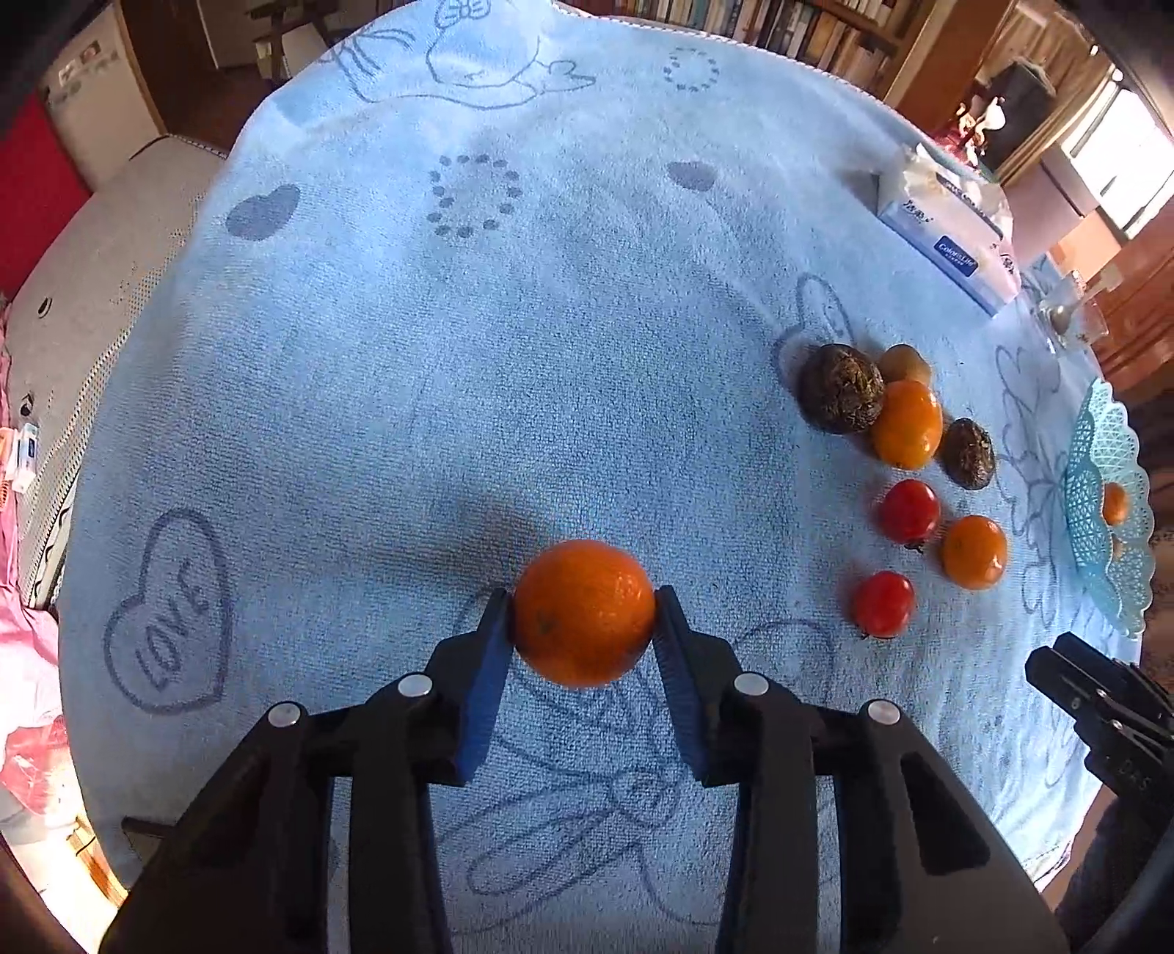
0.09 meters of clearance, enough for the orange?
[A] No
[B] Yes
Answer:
B
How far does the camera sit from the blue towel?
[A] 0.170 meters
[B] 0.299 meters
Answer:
A
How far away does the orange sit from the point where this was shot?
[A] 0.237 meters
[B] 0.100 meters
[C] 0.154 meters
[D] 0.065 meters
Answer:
B
